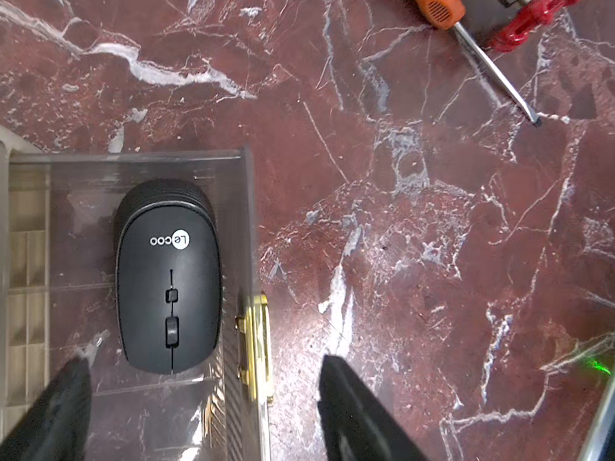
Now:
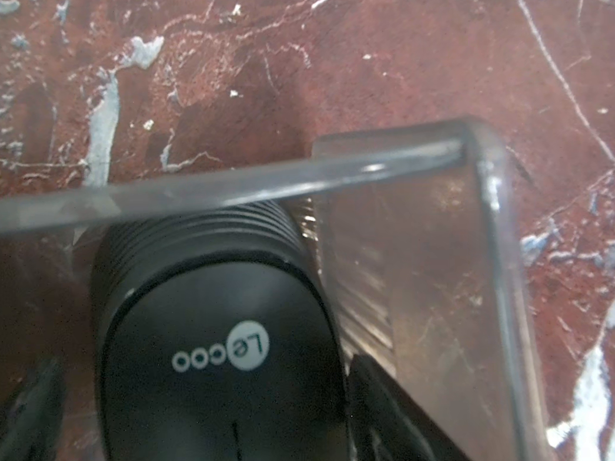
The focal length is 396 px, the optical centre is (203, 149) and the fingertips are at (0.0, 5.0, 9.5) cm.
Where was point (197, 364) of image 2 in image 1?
[159, 243]
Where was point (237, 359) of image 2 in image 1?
[175, 243]
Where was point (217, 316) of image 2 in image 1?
[169, 225]
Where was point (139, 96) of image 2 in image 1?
[134, 135]
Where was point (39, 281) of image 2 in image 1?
[76, 222]
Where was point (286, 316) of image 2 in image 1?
[196, 229]
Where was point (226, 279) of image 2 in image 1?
[173, 211]
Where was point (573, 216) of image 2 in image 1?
[329, 203]
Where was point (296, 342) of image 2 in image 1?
[199, 241]
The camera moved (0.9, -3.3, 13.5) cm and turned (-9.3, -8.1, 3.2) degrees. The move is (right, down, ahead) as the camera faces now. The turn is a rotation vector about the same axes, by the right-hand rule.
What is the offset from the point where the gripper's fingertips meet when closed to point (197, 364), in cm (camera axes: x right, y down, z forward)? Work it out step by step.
In image 1: (159, 243)
Lens distortion: small
Without the rotation = (159, 243) rotated by (9.3, 8.1, -3.2) degrees = (219, 177)
Disparity in y = 177 − 364 = -187 px
Pixels from centre = 177 − 149 = 28 px
Depth = (focal length × move down − pixels from centre × move ahead) / disparity = (396 × (-3.3) − 28 × 13.5) / (-187) = (-1306.8 − 378) / (-187) = -1684.8 / (-187) = 9.0 cm
Right of the camera ≈ -0.1 cm
Down from the camera ≈ 4.6 cm
From the fingertips = (right, down, depth) − fingertips = (-0.1, 4.6, 9.0) − (0.0, 5.0, 9.5) = (-0.1, -0.4, -0.5) cm
Between the fingers? yes
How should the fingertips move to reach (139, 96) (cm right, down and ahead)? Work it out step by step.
In image 1: (134, 135)
Lens distortion: small
Without the rotation = (134, 135) rotated by (9.3, 8.1, -3.2) degrees = (188, 73)
Disparity in x = 188 − 139 = 49 px
Pixels from centre = 188 − 203 = -15 px
Depth = (focal length × move right − pixels from centre × move ahead) / disparity = (396 × 0.9 − (-15) × 13.5) / 49 = (356.4 − (-202.5)) / 49 = 558.9 / 49 = 11.4 cm
Right of the camera = (x − centre x) × depth / focal length = (139 − 203) × 11.4 / 396 = -1.8 cm
Down from the camera = (y − centre y) × depth / focal length = (96 − 149) × 11.4 / 396 = -1.5 cm
From the fingertips = (right, down, depth) − fingertips = (-1.8, -1.5, 11.4) − (0.0, 5.0, 9.5) = (-1.8, -6.5, 1.9) cm
Between the fingers? no
